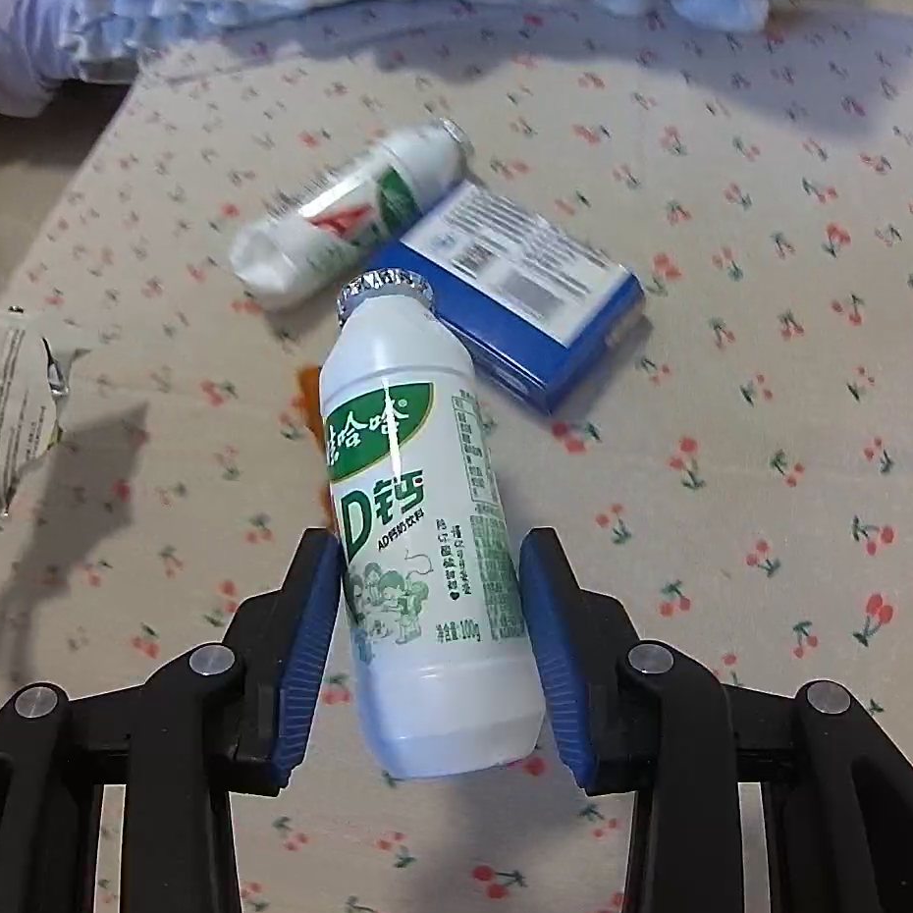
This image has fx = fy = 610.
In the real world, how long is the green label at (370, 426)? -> 2.6 cm
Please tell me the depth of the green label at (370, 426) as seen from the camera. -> 12.3 cm
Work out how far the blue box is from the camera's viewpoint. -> 21.1 cm
